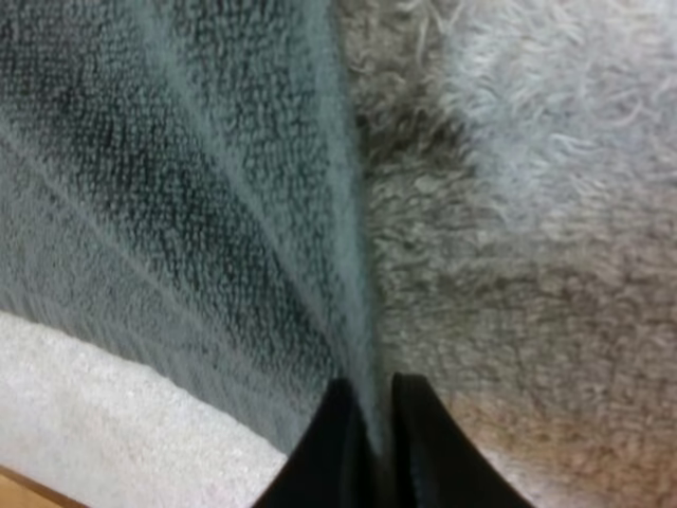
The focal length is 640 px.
### Pick the nearer of pixel 256,269 and pixel 54,369.
Pretty sure it's pixel 256,269.

### From the camera's point of view, which is nearer: pixel 518,311 or pixel 657,77?
pixel 657,77

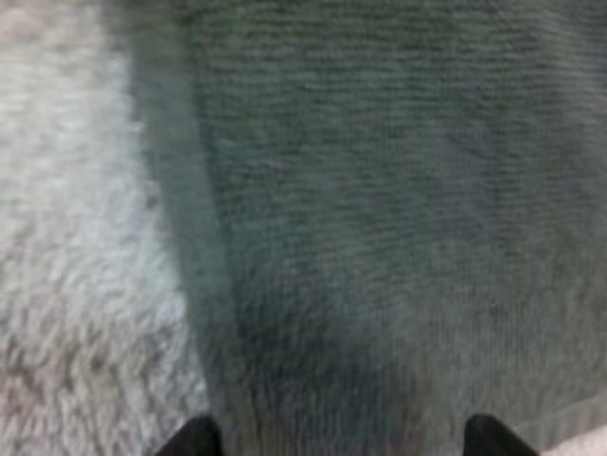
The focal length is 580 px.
### Pick the nearer of pixel 101,258 and pixel 380,287.
Pretty sure it's pixel 101,258.

### From the camera's point of view, which is nearer: pixel 383,221 or pixel 575,209?
pixel 383,221

